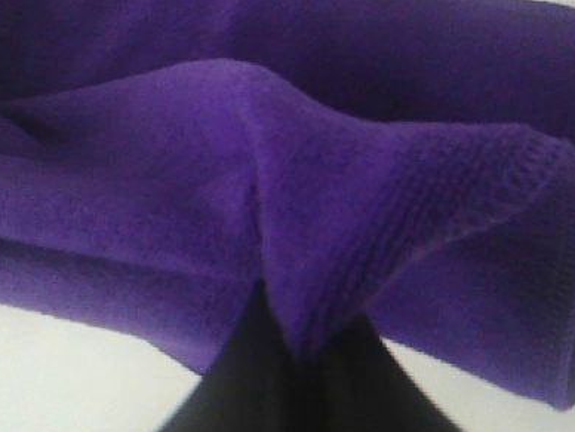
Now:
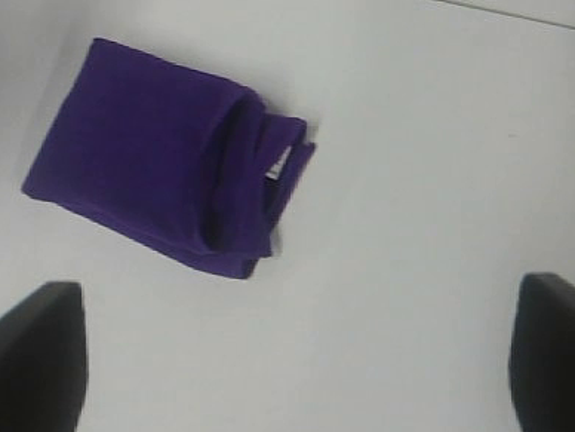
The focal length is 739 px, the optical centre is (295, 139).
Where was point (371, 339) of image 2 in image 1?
out of view
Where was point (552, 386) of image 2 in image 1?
on the gripper
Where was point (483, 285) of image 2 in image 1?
out of view
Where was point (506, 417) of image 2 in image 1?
out of view
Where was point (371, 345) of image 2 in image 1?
out of view
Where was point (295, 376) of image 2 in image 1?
out of view
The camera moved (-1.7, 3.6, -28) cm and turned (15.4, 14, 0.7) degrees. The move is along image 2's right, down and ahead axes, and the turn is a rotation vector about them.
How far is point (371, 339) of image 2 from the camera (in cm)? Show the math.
Same point in image 1: out of view, so can't triangulate
Estimated depth ≈ 45.9 cm
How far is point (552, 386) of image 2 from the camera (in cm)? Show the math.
Same point in image 1: it moves with the camera, so can't triangulate
Estimated depth ≈ 10.5 cm
